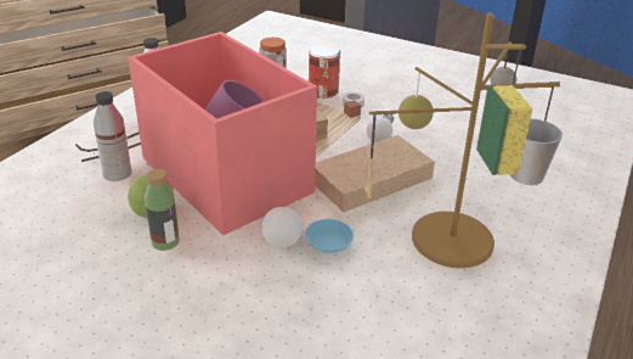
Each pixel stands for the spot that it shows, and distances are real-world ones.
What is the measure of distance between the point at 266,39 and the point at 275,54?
5.0cm

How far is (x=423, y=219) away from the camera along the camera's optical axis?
3.660ft

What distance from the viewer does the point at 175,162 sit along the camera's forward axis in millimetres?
1142

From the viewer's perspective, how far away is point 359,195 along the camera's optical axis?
114.7cm

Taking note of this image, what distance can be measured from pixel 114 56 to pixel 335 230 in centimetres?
202.6

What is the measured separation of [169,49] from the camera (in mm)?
1185

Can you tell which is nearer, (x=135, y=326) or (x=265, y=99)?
(x=135, y=326)

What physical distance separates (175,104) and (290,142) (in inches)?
8.02

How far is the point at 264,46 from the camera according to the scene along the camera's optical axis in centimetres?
146.2

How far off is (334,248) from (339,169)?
0.596ft

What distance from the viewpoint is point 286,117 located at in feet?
3.450

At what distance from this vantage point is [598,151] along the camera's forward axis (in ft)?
4.373

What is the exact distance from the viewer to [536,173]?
0.919 m

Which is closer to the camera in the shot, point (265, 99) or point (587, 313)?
point (587, 313)

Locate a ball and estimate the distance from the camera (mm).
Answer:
[416,118], 1015 mm

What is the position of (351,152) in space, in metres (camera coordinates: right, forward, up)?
(0.067, 1.237, 0.052)

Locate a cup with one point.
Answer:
(537,151)

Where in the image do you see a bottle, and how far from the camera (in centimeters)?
[111, 139], 115.8 centimeters

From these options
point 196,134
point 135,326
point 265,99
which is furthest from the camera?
point 265,99

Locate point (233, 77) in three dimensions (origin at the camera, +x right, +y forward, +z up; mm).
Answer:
(-165, 1260, 203)
